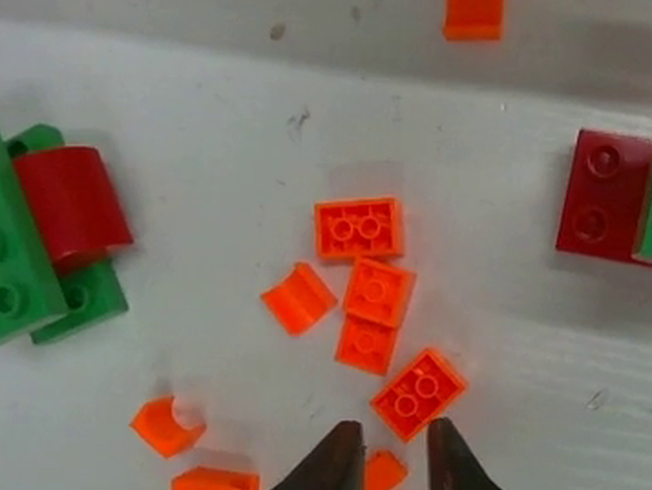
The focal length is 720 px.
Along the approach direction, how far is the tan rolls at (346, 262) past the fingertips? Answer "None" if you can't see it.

None

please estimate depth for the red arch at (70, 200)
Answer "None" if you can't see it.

Roughly 21cm.

